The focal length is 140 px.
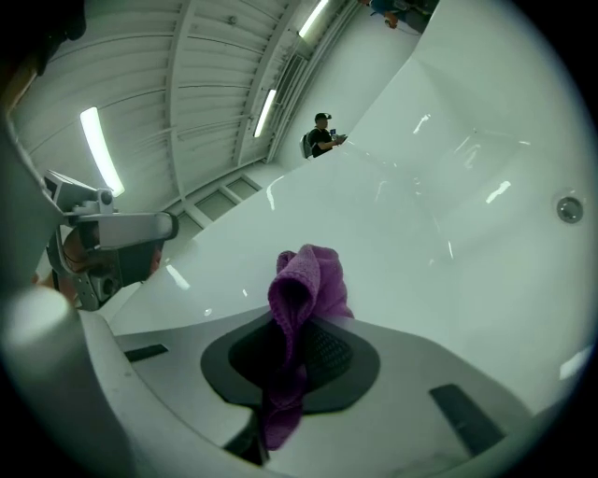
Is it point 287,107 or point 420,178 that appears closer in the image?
point 420,178

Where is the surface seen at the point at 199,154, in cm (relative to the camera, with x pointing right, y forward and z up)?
(-188.2, 226.3, 166.0)

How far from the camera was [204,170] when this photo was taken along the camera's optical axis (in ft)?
8.815

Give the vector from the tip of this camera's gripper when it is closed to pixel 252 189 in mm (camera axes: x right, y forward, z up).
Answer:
(-1169, 3675, 1435)

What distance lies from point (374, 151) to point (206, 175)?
345.2 centimetres

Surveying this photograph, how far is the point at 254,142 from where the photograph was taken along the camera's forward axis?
339.9 centimetres

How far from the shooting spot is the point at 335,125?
9.775ft

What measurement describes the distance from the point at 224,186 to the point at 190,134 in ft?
5.036

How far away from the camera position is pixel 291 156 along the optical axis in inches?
162.02

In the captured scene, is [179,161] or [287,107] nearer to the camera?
[179,161]

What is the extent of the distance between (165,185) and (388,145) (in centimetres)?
327.2

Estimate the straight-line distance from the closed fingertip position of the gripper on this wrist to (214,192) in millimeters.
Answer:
3831

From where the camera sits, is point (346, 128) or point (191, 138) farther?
point (346, 128)

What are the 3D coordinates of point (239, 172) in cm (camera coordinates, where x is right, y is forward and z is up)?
(-153.2, 361.1, 184.2)

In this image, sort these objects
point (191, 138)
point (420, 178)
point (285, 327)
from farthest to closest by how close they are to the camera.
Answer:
point (191, 138)
point (420, 178)
point (285, 327)

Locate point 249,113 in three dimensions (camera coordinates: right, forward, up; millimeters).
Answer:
(-945, 2306, 2588)

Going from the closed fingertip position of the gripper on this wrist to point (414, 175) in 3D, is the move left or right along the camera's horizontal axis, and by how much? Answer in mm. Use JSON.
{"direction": "right", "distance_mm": 567}

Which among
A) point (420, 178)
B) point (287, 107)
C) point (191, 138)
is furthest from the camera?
point (287, 107)

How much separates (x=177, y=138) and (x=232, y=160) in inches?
70.24

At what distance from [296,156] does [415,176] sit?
420.8 centimetres

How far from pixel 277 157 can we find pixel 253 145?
104.8 cm

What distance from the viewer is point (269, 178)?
3.965 meters

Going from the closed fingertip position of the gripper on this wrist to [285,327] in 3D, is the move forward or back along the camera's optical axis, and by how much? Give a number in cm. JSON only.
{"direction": "back", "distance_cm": 2.9}

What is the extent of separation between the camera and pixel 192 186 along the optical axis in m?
2.567

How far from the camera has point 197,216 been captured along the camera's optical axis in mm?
2595

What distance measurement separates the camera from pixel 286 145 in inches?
155.41

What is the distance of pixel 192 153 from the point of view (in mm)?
2089
